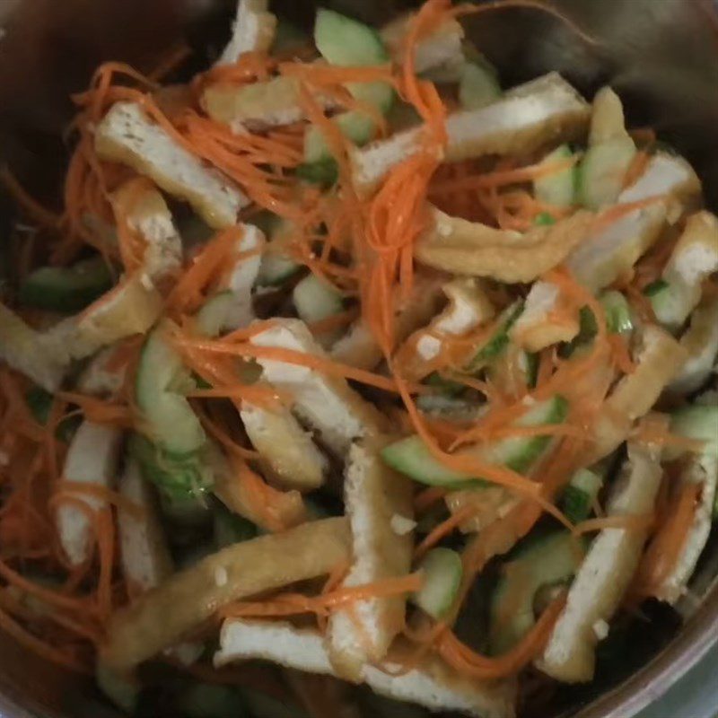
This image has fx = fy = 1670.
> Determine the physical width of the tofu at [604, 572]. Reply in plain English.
1.1 cm wide.
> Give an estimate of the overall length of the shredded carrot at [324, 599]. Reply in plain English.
I'd guess 4.4 cm.
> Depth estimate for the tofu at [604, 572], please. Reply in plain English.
35.7 cm or so.
